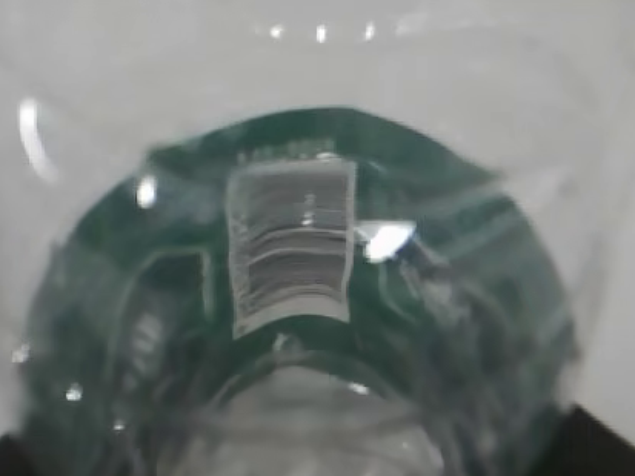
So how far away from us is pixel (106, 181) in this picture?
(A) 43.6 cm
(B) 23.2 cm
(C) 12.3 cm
(B)
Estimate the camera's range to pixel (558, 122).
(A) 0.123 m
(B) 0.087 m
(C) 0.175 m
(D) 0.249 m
(D)
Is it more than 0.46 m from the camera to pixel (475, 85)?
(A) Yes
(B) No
(B)
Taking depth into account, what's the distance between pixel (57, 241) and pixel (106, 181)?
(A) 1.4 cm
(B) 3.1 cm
(B)
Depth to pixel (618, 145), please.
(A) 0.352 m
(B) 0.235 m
(B)
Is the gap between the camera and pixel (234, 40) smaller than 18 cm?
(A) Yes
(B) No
(B)
